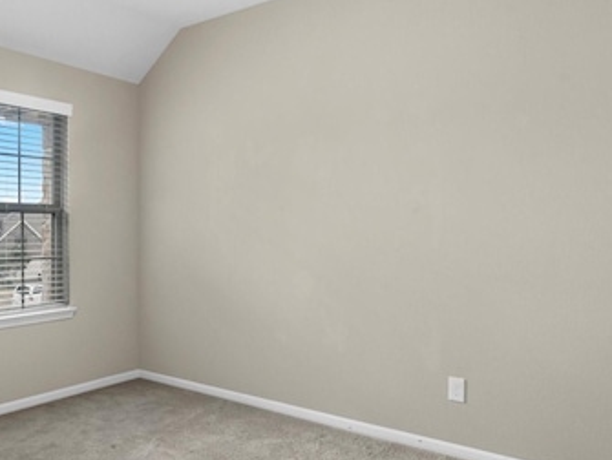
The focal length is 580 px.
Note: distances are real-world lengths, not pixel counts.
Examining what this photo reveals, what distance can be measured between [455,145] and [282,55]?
4.30ft

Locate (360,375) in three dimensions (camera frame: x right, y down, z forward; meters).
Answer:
(0.31, 0.87, 3.54)

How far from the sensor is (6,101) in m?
3.61

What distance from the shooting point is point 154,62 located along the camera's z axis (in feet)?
14.5

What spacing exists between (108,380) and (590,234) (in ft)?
11.0

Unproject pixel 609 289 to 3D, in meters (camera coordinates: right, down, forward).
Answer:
(1.38, 0.28, 2.87)

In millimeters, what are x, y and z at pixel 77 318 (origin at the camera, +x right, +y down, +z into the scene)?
(-1688, 653, 4087)

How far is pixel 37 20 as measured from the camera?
3.53m

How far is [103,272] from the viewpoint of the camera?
4287 millimetres

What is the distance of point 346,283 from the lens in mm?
3590

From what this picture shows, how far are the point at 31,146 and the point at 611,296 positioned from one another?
11.7 ft

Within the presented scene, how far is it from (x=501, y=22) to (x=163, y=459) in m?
2.88

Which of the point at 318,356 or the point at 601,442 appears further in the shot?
the point at 318,356

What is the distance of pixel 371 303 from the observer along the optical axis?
350 centimetres

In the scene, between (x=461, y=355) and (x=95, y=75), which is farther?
(x=95, y=75)

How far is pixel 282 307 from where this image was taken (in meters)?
3.85

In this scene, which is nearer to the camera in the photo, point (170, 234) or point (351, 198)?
point (351, 198)

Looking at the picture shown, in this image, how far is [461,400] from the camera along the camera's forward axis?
3.22m

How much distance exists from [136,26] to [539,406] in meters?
3.45

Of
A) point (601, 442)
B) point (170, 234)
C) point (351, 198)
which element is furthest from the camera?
point (170, 234)

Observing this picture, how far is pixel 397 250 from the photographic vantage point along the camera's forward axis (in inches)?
135

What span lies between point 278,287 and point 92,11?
2.21 m

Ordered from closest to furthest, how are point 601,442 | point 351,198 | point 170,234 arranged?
point 601,442 → point 351,198 → point 170,234
